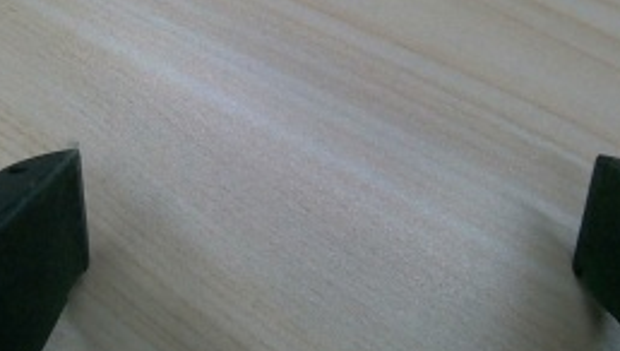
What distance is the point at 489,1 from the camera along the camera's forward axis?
0.126 meters

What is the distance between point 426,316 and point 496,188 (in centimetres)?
3.0

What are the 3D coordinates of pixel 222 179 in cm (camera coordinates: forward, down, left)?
(10.5, 0.1, 1.8)

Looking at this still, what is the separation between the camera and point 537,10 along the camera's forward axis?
126 mm

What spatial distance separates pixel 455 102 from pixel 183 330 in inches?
2.85

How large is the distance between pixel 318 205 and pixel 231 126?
2.5 centimetres

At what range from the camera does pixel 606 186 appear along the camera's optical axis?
0.080m

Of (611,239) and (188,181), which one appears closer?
(611,239)

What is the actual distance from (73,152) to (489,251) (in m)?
0.076

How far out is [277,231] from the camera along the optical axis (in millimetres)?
102

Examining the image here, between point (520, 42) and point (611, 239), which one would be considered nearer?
point (611, 239)

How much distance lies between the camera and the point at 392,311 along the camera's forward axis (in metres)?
0.097

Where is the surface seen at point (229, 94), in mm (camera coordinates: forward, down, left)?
(113, -18, 18)

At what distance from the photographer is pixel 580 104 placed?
11.6 centimetres

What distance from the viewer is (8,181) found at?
0.068 m

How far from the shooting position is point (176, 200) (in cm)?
10.3

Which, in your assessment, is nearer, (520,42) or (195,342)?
(195,342)

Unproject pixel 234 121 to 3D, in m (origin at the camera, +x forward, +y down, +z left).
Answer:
(0.110, -0.012, 0.016)

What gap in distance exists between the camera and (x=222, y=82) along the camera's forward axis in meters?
0.114

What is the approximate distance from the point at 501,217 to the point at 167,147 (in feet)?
0.224

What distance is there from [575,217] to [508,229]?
14mm
